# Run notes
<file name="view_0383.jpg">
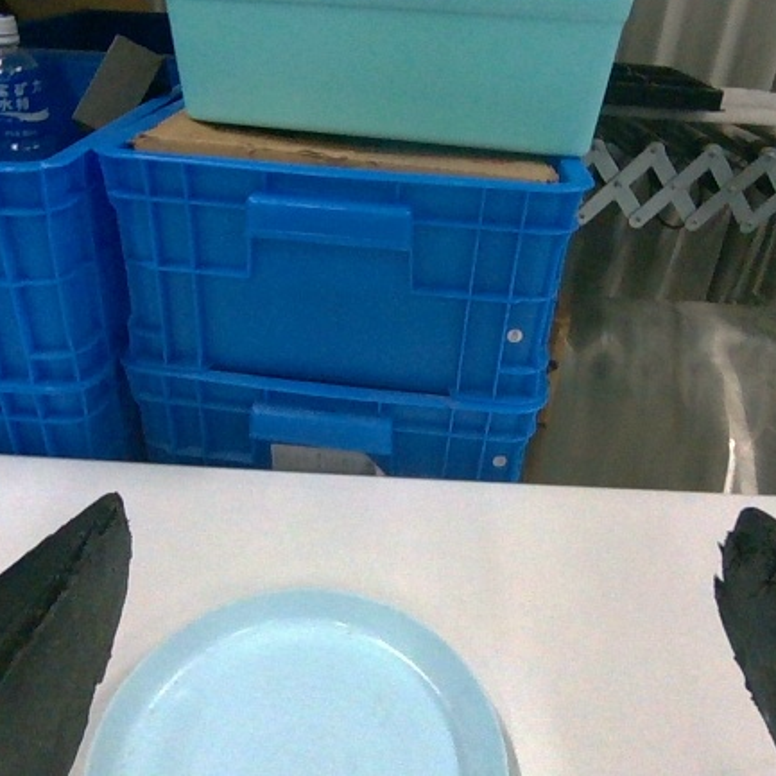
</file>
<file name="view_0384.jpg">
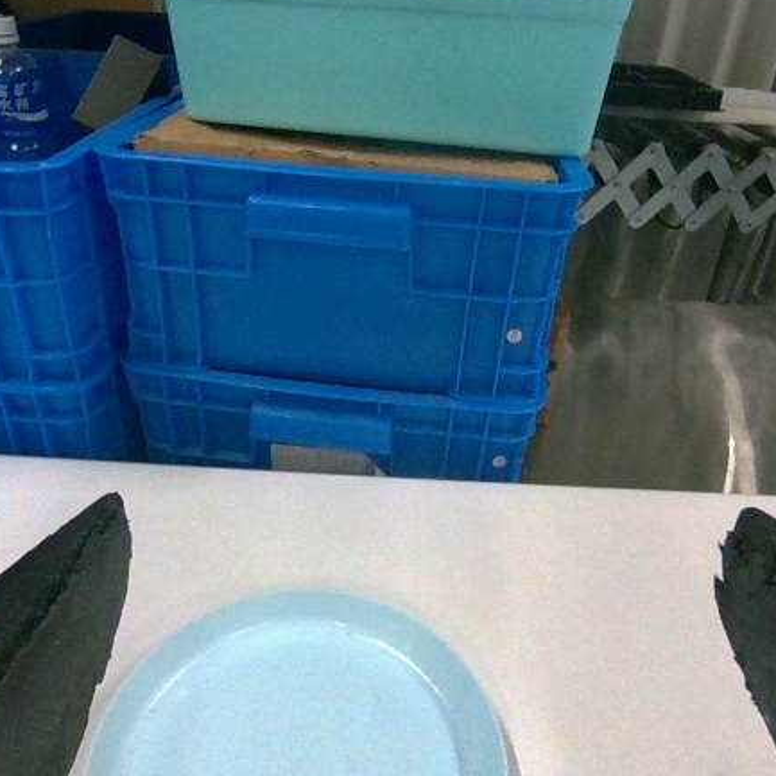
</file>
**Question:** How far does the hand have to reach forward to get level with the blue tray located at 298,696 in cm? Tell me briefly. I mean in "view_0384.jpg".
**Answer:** 14.9 centimetres or so.

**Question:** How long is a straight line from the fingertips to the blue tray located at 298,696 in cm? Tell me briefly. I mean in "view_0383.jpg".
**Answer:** roughly 29.7 centimetres

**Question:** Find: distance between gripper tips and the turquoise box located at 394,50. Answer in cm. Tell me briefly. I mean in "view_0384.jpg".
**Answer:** About 44.3 centimetres straight-line.

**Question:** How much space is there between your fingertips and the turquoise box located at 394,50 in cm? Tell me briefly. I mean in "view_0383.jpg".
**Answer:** 44.3 centimetres away.

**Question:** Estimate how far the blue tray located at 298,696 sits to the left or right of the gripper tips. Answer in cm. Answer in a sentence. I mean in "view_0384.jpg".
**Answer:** My estimate is 4.2 centimetres to the left.

